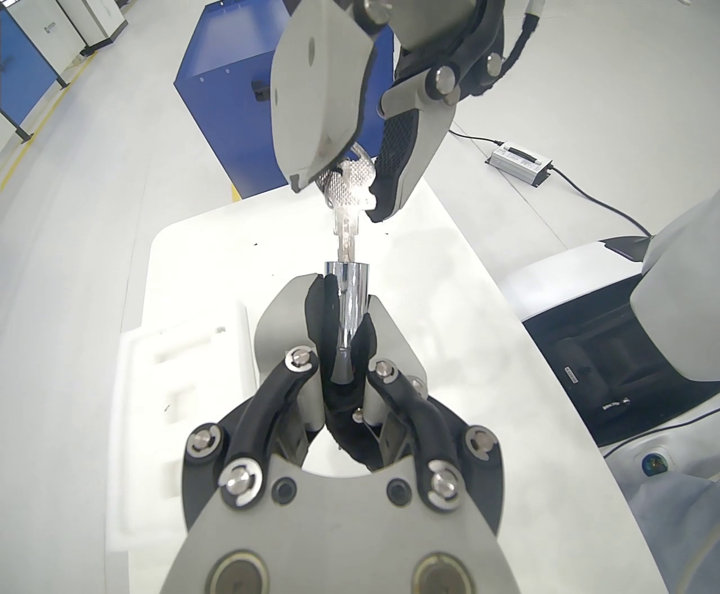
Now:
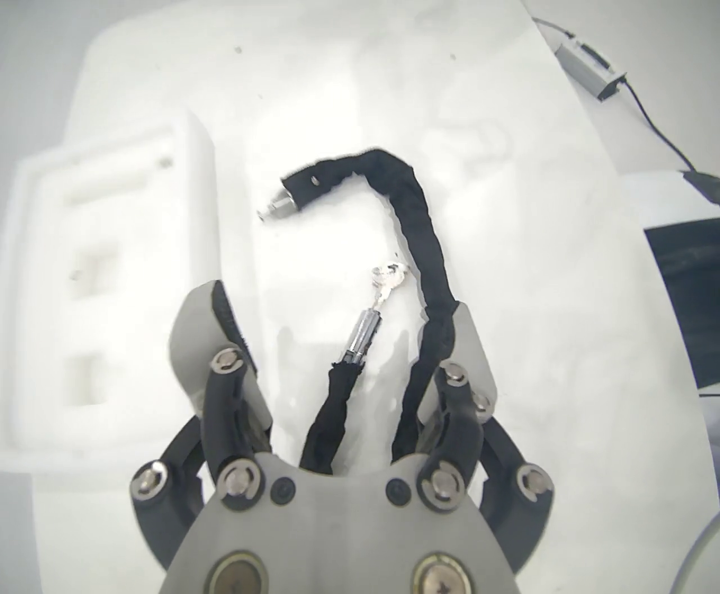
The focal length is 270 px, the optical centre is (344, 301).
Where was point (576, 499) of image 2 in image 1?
[511, 526]
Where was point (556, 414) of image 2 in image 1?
hidden
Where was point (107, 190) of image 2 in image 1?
[183, 349]
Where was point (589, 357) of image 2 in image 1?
[500, 420]
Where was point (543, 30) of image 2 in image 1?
[477, 143]
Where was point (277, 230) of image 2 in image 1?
hidden
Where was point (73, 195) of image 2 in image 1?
[160, 354]
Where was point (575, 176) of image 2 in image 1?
[472, 298]
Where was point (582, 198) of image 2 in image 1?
[478, 312]
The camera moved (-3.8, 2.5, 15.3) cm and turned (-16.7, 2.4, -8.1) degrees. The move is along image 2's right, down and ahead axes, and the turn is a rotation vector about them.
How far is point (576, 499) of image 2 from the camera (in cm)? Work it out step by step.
Match in image 1: (511, 526)
Lens distortion: too large to triangulate
Depth by eye ≈ 18.7 cm
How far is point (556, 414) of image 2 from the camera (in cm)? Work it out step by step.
Match in image 1: hidden, so can't triangulate
Depth by eye ≈ 20.2 cm
